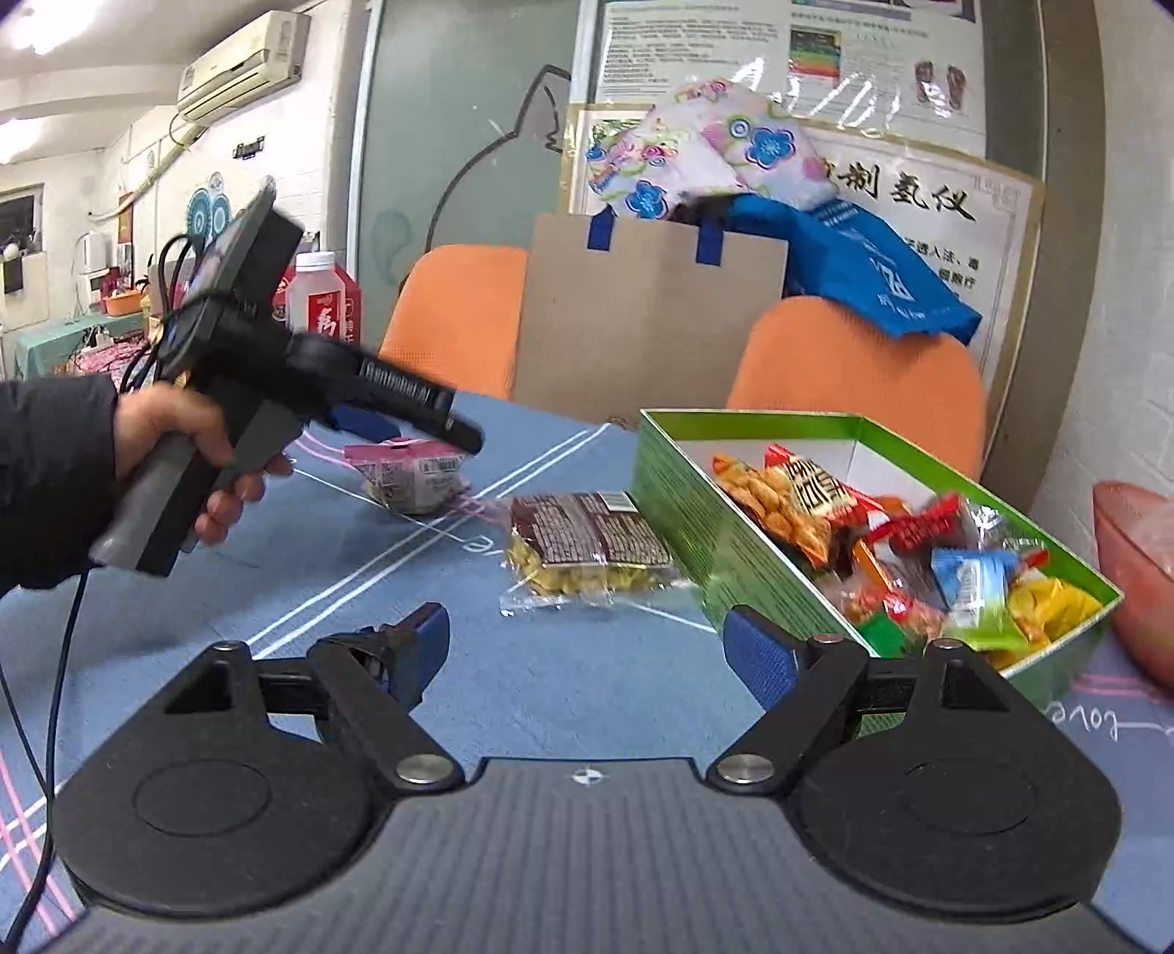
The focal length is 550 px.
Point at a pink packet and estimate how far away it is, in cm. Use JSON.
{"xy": [415, 474], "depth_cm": 32.1}
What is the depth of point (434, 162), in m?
1.201
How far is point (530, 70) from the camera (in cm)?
100.1
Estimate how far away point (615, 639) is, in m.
0.263
